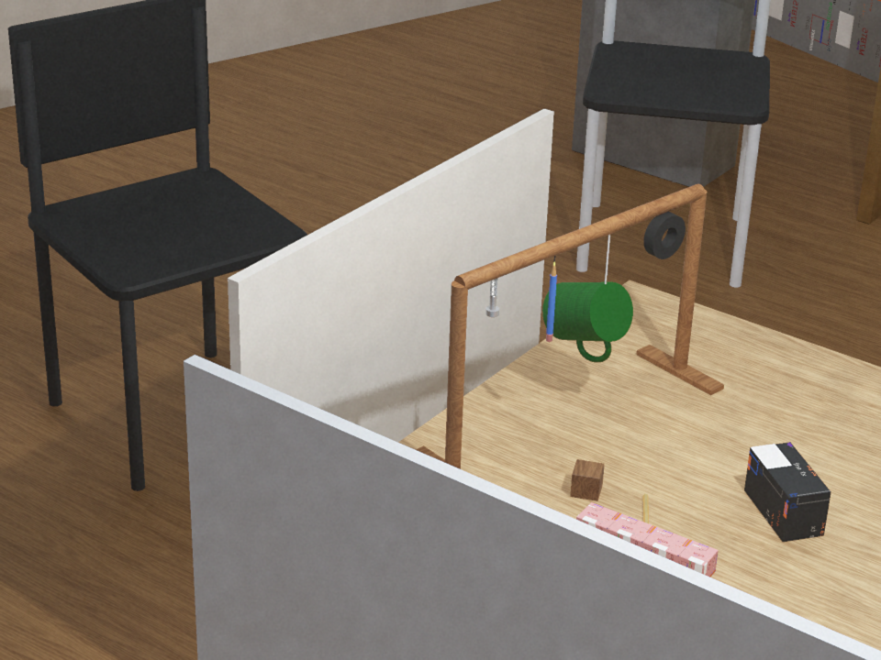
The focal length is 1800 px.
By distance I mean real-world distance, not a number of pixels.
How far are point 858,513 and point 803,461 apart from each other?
0.376 feet

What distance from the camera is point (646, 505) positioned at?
8.280ft

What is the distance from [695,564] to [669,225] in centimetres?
54.5

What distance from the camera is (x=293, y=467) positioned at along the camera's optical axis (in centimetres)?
215.2

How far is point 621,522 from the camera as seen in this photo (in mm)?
2434

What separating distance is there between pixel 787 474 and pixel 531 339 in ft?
2.944

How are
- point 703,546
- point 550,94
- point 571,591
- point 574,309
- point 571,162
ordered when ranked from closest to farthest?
point 571,591 < point 703,546 < point 574,309 < point 571,162 < point 550,94

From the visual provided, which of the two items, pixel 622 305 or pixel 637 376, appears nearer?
pixel 622 305

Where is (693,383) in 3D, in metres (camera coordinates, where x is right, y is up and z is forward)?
(0.397, -0.084, 2.819)

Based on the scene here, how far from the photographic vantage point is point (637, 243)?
15.141ft

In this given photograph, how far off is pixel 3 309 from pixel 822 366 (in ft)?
6.932

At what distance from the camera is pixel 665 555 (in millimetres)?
2385

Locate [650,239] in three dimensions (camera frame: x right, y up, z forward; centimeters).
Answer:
(30.9, 13.3, 264.7)

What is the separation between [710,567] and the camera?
238.2cm

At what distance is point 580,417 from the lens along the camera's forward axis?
2733 mm

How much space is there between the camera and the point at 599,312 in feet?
8.631

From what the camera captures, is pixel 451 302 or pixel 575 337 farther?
pixel 575 337
